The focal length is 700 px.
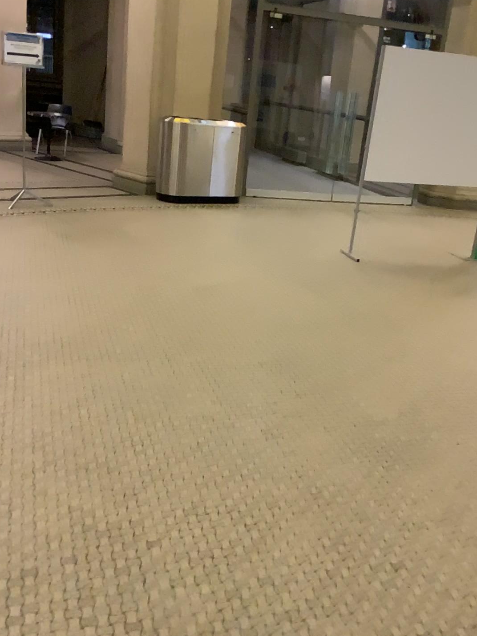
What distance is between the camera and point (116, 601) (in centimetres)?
208

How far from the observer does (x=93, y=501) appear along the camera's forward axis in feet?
8.35

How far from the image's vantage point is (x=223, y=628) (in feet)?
6.63

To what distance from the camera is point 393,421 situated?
11.3 ft

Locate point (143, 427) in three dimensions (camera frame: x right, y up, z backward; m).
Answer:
(-0.42, -0.48, -3.11)

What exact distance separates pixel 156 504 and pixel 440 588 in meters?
1.01

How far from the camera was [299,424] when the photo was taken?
3298mm

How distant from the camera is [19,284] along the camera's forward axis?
4.82m

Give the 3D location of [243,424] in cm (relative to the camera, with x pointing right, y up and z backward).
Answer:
(2, -49, -324)

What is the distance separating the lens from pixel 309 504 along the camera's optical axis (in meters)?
2.67

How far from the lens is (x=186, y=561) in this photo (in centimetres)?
229

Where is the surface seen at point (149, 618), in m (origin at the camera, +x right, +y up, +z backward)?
(-0.25, -0.85, -2.03)

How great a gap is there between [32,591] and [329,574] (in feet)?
3.01

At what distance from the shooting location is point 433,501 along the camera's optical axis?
109 inches
